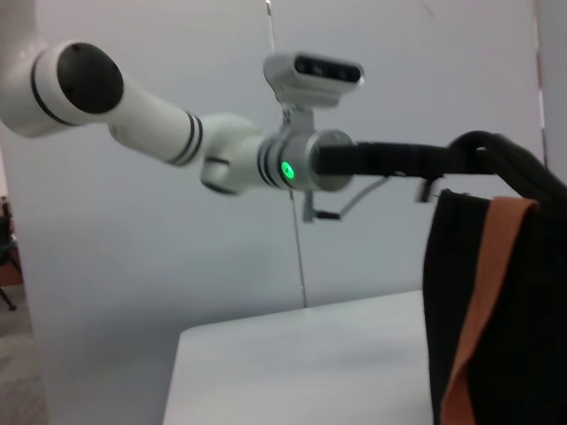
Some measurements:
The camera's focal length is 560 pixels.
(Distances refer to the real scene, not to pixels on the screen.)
**Question:** Calculate the distance from pixel (504, 351) to pixel (563, 220). Tell me briefly.
**Answer:** approx 8.1 cm

**Question:** Depth of pixel (259, 280) from the viewer? Answer in a sentence.
**Answer:** That's 85.7 cm.

**Question:** Which of these two is further from the camera: pixel (563, 220), pixel (364, 203)? Answer in a sentence.
**Answer:** The more distant is pixel (364, 203).

**Question:** Pixel (504, 351) further away than pixel (498, 55)?
**Answer:** no

**Question:** Is pixel (429, 130) at less than 52 cm from the camera?
**Answer:** no

**Question:** How far back from the lens is pixel (71, 260)? Tell me briefly.
**Answer:** 82.1 cm or so.

